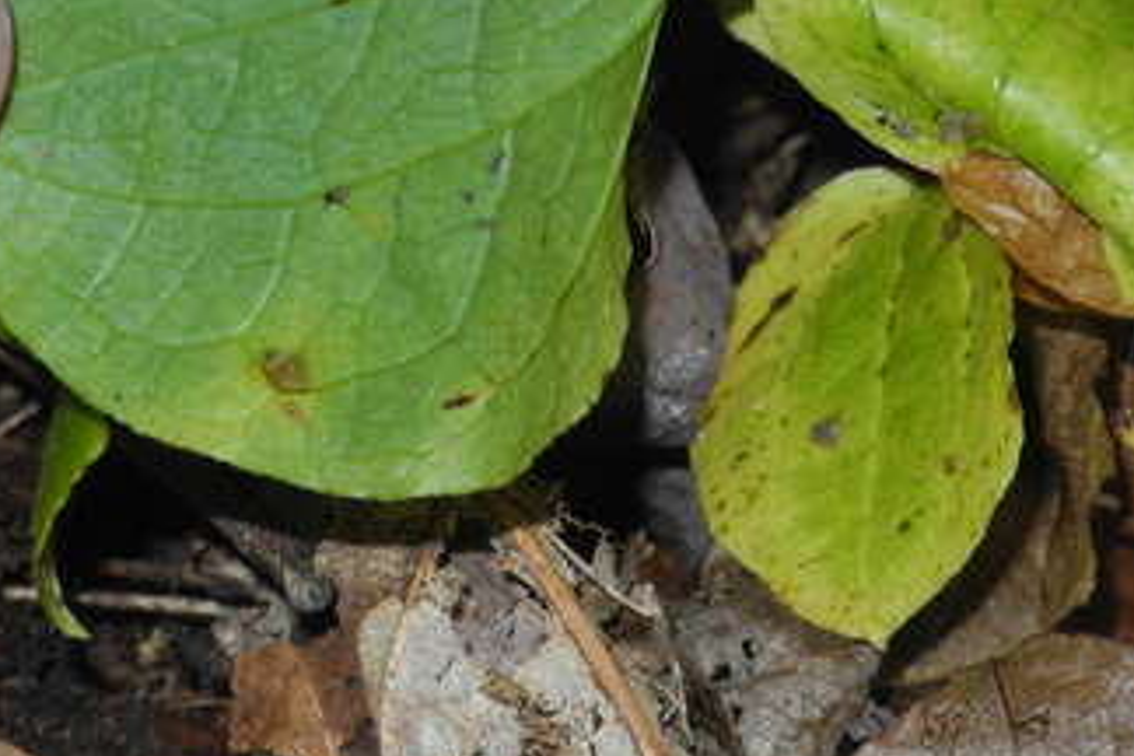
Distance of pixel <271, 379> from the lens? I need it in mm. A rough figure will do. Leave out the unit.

177

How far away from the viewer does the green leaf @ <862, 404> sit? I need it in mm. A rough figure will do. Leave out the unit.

203

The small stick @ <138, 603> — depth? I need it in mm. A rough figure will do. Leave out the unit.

210

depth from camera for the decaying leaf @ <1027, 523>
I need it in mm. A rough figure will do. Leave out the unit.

214

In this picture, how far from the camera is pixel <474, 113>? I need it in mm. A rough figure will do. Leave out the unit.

179

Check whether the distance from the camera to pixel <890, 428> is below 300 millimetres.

Yes

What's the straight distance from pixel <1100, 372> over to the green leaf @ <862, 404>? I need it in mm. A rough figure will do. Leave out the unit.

20

